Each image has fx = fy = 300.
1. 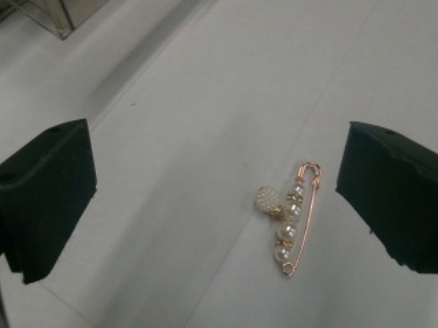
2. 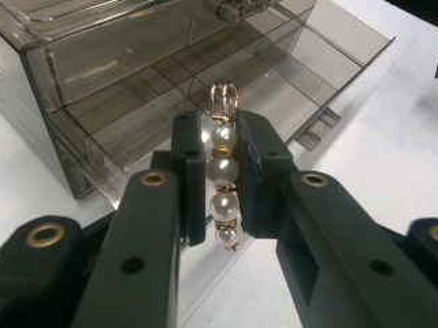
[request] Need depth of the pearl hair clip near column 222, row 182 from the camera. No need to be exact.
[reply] 10 cm.
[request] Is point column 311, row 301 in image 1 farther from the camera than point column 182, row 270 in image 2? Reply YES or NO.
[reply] NO.
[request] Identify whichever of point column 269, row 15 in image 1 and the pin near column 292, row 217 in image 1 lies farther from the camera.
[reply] Point column 269, row 15 in image 1.
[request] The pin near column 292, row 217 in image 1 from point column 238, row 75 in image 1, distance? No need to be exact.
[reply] 8 cm.
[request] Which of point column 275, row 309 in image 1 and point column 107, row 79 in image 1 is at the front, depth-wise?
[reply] Point column 275, row 309 in image 1.
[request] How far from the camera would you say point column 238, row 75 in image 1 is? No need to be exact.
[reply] 17 cm.
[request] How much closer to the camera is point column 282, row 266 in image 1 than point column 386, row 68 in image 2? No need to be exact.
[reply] 18 cm.
